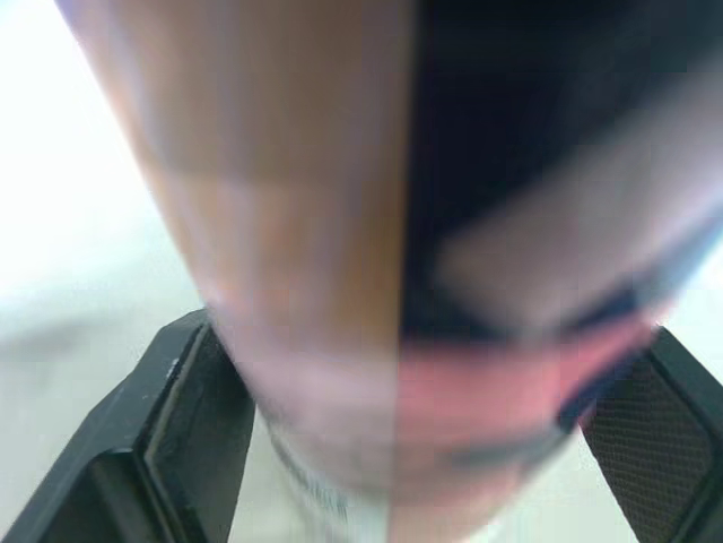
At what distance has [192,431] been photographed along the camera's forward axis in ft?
0.21

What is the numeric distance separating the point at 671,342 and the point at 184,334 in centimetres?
7.3

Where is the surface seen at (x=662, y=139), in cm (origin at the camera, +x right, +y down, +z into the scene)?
(4.4, -1.9, 6.4)

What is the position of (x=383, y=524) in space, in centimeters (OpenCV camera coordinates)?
(0.3, 3.8, 6.6)

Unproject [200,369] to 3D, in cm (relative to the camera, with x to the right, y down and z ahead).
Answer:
(-2.4, 1.4, 6.5)

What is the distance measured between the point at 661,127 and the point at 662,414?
0.04 meters

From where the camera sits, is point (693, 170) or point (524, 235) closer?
point (524, 235)

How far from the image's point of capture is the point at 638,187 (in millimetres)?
67

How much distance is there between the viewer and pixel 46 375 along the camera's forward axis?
0.12m

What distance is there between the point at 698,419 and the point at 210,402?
0.236 ft

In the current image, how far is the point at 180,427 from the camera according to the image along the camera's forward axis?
0.06 m

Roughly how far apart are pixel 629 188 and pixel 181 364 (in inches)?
2.78

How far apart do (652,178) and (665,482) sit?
0.05m

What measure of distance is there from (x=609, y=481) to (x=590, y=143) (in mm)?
62

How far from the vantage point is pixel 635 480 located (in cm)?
7.2

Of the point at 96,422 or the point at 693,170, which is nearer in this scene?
the point at 96,422

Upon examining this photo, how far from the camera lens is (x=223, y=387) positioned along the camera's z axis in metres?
0.07

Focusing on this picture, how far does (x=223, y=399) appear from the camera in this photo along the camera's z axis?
0.234 feet

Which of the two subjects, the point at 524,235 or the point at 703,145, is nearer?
the point at 524,235

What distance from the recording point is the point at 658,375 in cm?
6.3

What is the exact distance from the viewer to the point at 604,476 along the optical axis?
81mm
